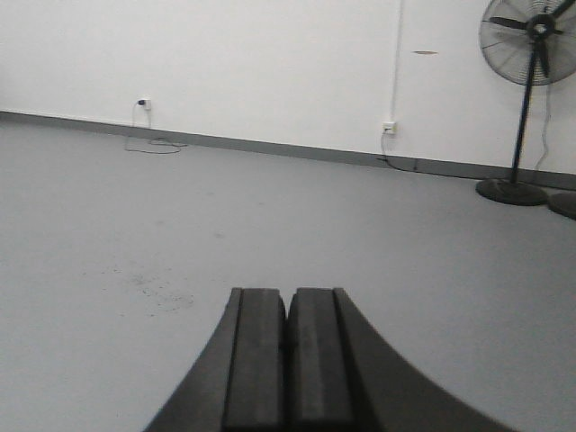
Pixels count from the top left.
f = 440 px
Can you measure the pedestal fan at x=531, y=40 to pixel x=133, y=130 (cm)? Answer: 303.7 centimetres.
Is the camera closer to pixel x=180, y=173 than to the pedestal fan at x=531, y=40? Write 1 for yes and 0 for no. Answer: 0
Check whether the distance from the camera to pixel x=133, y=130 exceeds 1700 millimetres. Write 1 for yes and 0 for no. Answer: 1
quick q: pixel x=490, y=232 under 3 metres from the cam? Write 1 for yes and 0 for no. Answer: 1
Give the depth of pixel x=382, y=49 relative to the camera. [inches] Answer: 116.0 inches.
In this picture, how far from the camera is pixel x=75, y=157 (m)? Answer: 3.370 metres.
